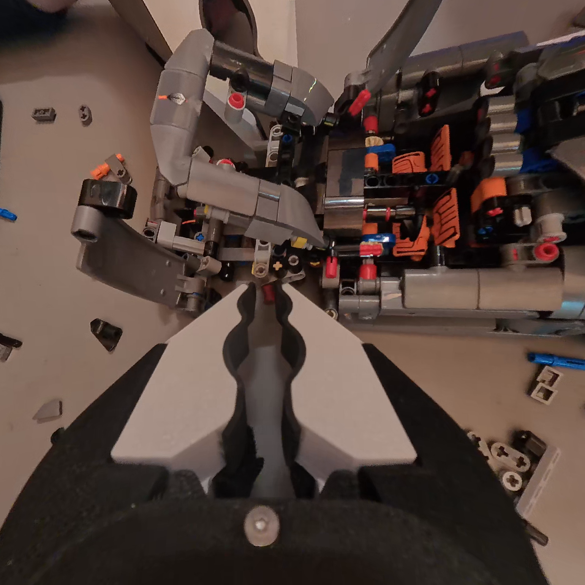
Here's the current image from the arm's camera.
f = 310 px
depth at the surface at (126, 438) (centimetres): 6.1
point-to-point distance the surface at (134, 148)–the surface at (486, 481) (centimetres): 25.4
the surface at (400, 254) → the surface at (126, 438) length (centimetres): 12.3
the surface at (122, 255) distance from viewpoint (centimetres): 10.8
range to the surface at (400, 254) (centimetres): 13.9
